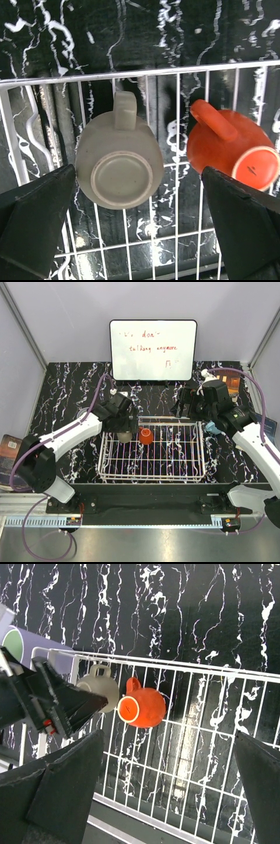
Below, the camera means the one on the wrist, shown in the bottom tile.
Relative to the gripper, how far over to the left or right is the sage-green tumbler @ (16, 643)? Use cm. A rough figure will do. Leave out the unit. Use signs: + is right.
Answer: -29
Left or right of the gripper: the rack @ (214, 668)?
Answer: right
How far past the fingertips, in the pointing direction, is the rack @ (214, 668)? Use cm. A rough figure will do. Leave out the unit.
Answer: 20
